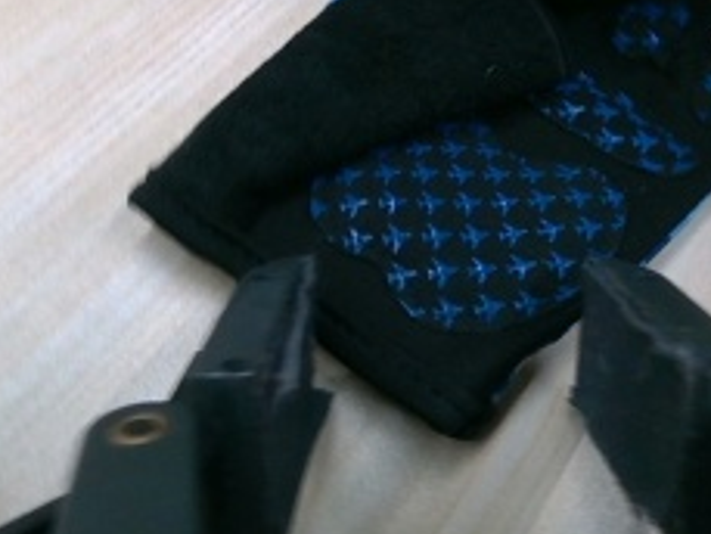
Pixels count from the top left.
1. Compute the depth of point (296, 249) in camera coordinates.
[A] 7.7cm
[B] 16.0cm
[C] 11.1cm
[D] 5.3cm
[C] 11.1cm
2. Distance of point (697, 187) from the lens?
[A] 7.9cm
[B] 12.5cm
[B] 12.5cm
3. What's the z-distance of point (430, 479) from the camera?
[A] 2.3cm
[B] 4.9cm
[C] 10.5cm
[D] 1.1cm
[C] 10.5cm
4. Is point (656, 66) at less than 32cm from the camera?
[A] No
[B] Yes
[B] Yes
